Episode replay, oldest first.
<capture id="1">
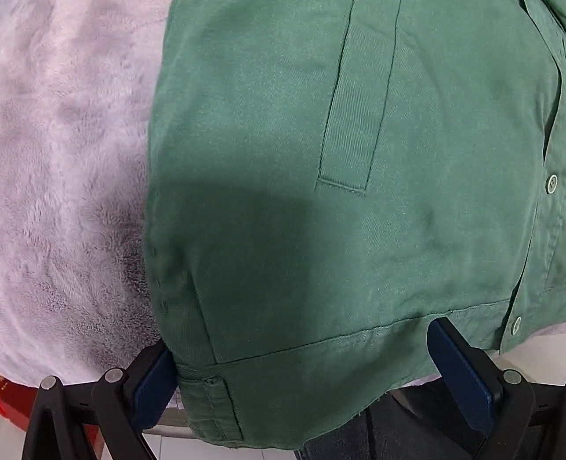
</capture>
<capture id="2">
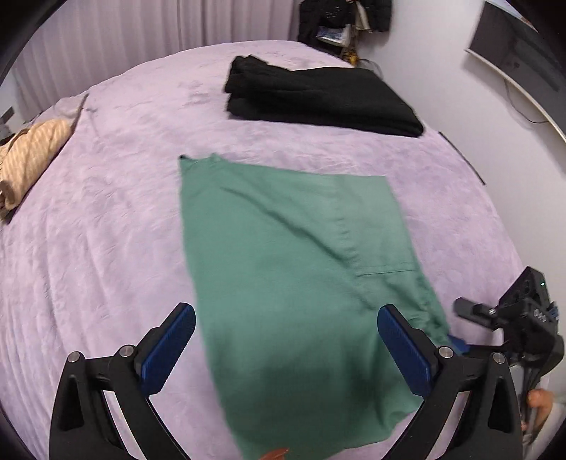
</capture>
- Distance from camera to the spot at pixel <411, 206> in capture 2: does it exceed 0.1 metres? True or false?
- True
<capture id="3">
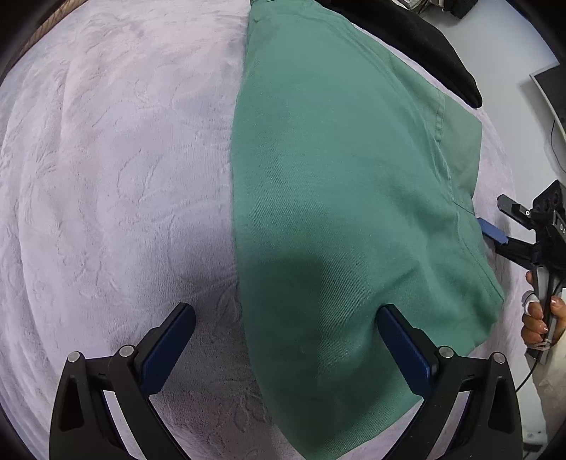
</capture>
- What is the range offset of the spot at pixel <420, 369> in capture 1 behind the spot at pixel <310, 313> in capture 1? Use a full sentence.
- Behind the spot at pixel <310, 313> in capture 1, at a greater camera distance, sits the spot at pixel <420, 369> in capture 1, by 0.024 metres.
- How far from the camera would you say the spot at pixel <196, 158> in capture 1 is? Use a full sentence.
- The distance from the camera to the spot at pixel <196, 158> in capture 1 is 0.077 metres.
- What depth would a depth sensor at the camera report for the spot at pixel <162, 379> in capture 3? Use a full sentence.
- From where the picture was taken, the spot at pixel <162, 379> in capture 3 is about 0.063 metres away.
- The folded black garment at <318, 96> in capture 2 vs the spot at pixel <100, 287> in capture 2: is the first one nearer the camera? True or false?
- False
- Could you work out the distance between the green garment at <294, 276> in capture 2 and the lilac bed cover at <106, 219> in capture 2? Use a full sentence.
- The Euclidean distance from the green garment at <294, 276> in capture 2 to the lilac bed cover at <106, 219> in capture 2 measures 0.282 metres.
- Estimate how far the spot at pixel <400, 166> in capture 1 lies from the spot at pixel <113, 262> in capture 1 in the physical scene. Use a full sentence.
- The actual distance between the spot at pixel <113, 262> in capture 1 and the spot at pixel <400, 166> in capture 1 is close to 0.119 metres.
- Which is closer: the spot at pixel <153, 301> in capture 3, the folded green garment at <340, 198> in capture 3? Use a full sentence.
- Looking at the spot at pixel <153, 301> in capture 3 and the folded green garment at <340, 198> in capture 3, the camera sits closer to the spot at pixel <153, 301> in capture 3.
